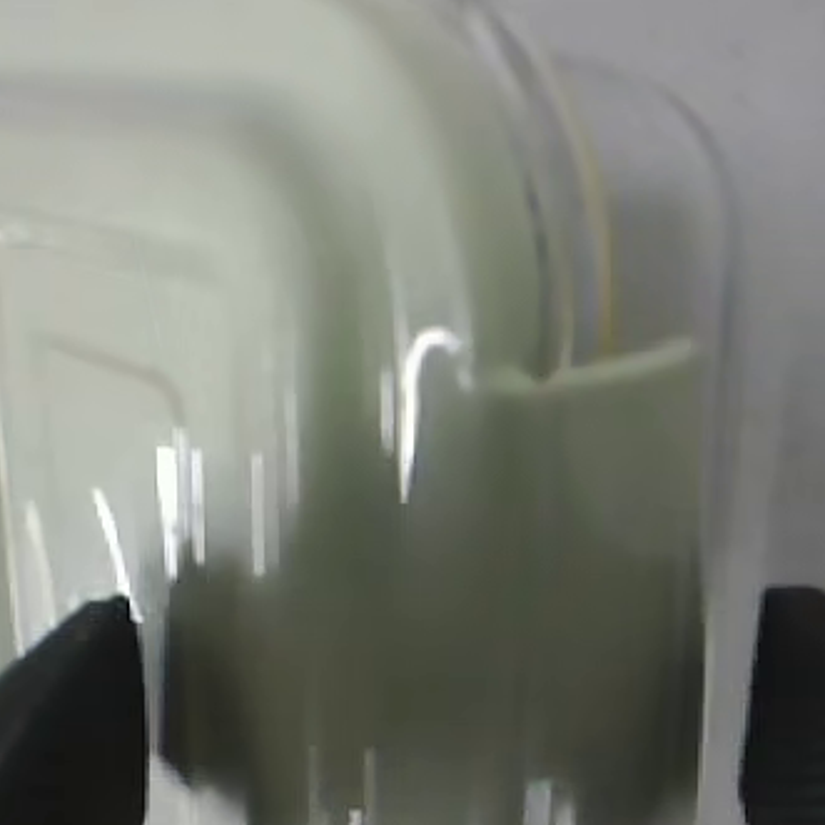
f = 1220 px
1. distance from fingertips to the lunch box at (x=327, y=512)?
That's about 3.0 centimeters.
